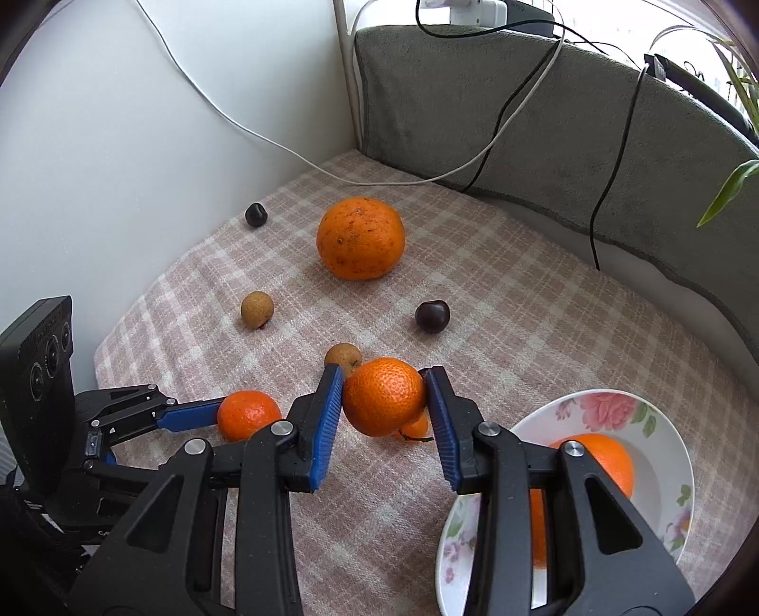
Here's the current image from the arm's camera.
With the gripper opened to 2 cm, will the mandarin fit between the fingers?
no

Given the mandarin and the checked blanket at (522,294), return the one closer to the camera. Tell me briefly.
The mandarin, I think.

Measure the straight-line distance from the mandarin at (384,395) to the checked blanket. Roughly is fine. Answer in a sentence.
My estimate is 17 cm.

